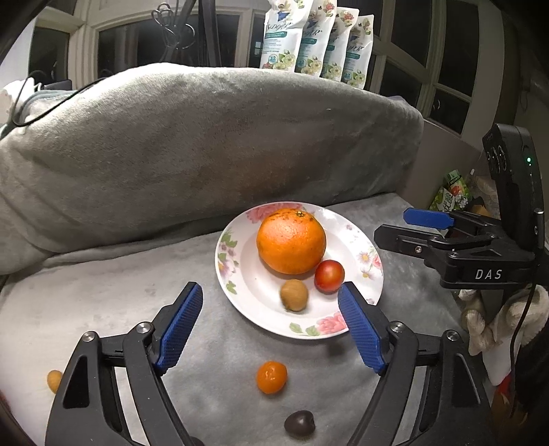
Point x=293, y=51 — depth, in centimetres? 29.6 centimetres
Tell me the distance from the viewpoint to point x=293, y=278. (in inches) 8.8 inches
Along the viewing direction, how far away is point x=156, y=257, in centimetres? 22.3 centimetres
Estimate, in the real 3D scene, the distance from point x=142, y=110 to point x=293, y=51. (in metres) 0.321 metres
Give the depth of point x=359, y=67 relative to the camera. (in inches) 14.0 inches
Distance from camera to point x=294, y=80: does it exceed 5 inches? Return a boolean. true
